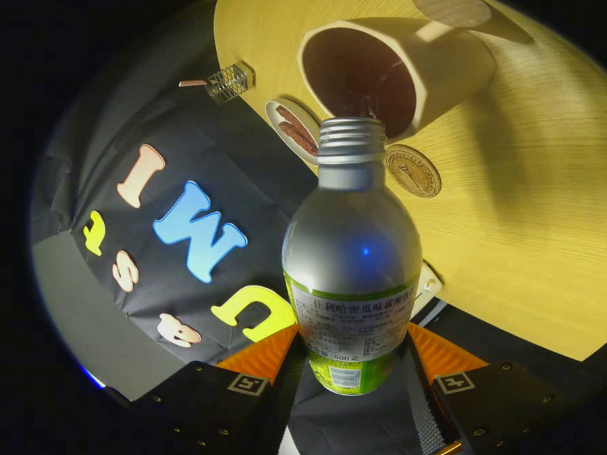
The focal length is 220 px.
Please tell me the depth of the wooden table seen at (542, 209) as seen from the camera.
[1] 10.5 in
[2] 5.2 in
2

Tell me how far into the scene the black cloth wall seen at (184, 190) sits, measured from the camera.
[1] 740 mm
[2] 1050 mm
1

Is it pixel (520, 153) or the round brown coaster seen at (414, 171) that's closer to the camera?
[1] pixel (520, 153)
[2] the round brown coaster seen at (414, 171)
1

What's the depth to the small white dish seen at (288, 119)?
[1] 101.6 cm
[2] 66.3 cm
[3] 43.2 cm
3

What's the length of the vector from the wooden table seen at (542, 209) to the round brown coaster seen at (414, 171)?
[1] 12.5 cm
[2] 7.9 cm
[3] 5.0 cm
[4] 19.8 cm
4

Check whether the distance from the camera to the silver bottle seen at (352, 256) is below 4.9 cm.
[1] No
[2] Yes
1

